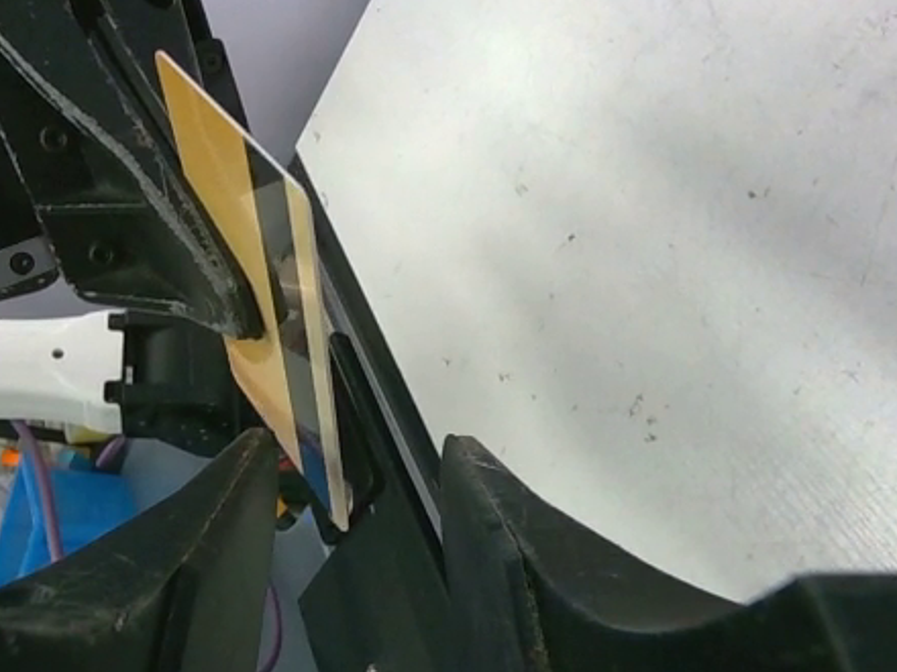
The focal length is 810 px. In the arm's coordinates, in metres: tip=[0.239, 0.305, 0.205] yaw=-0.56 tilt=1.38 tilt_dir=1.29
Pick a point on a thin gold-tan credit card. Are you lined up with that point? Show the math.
Thin gold-tan credit card: pixel (251, 200)
Going straight down, the gripper lands at: (889, 536)
Error right in the picture ≈ 0.008 m, after correcting for the viewing angle (in raw pixels, the point is left of the landing spot)
Error up in the picture ≈ 0.039 m
Picture right, in the arm's axes = (cos(yaw), sin(yaw)) = (cos(-0.56), sin(-0.56)) = (0.847, -0.531)
Picture up, in the arm's axes = (-sin(yaw), cos(yaw)) = (0.531, 0.847)
Move = error right × picture right + error up × picture up = 0.008 × (0.847, -0.531) + 0.039 × (0.531, 0.847) = (0.027, 0.029) m
New position = tip + move = (0.239, 0.305) + (0.027, 0.029) = (0.266, 0.334) m
Length of the move = √(0.027² + 0.029²) = 0.040 m
Lined up (within 0.02 m)? 0.040 ≥ 0.02, so no
